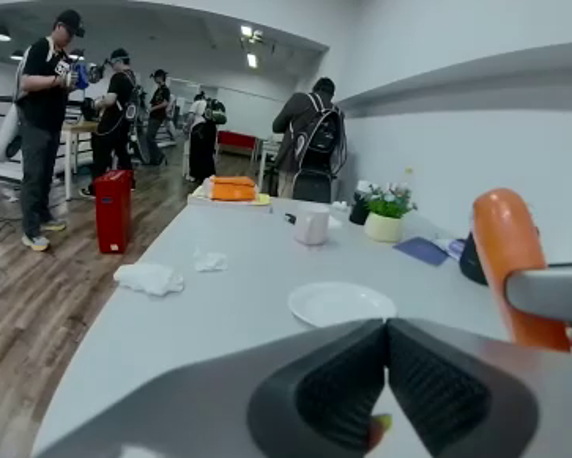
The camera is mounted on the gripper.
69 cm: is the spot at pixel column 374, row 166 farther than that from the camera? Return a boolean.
True
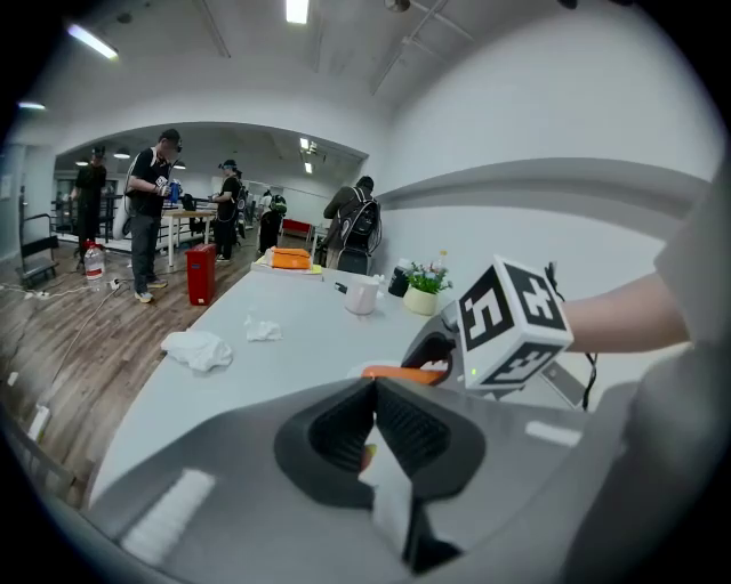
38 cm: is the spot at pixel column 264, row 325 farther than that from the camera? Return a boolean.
False
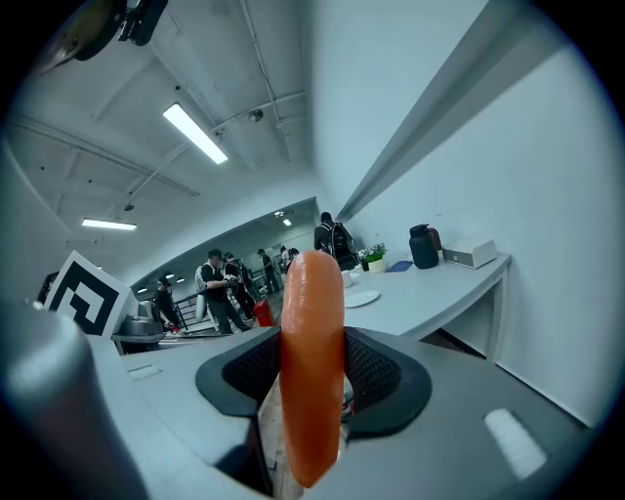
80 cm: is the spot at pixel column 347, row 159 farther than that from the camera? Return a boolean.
True
